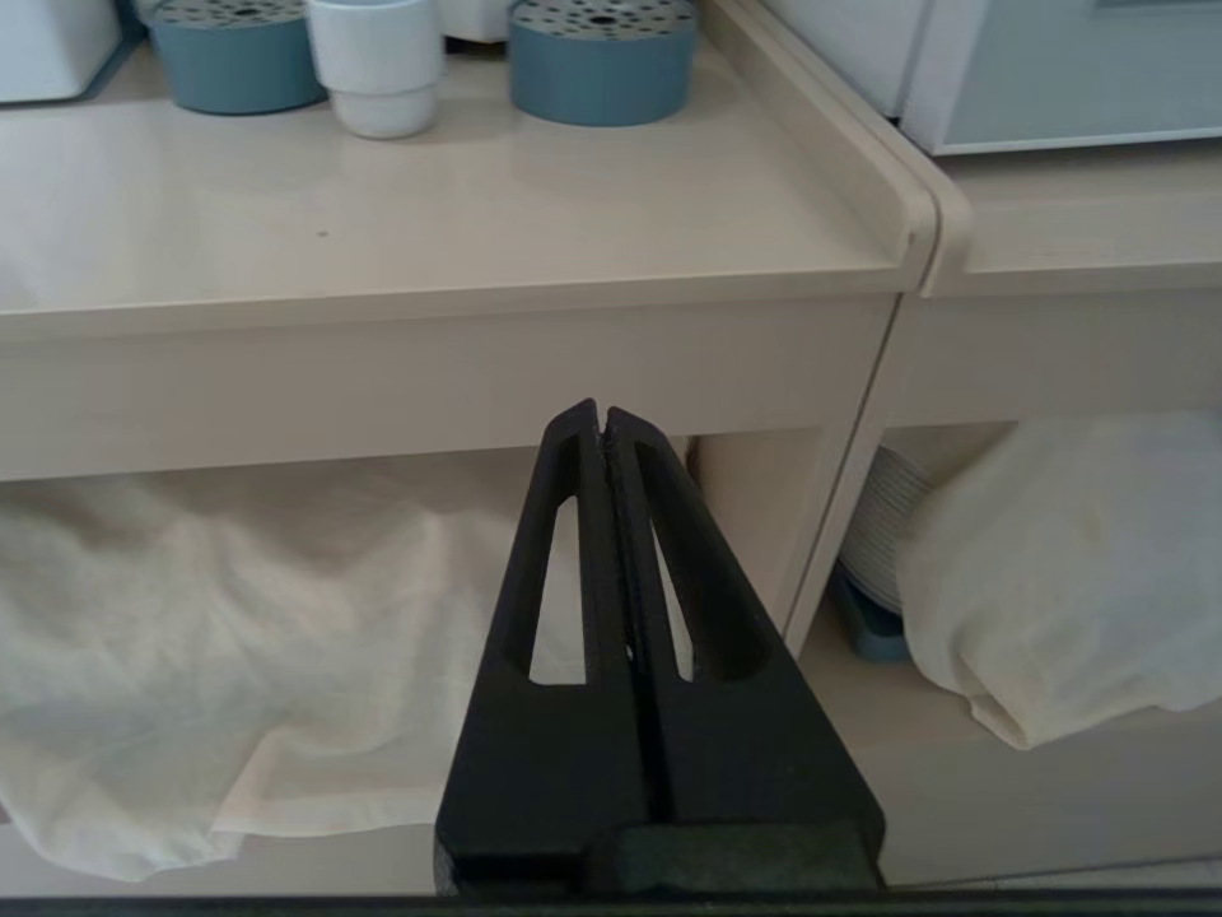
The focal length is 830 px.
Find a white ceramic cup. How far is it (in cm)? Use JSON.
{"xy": [374, 61], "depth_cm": 45.9}
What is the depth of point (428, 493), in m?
0.65
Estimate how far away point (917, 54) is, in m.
0.45
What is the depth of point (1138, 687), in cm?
75.6
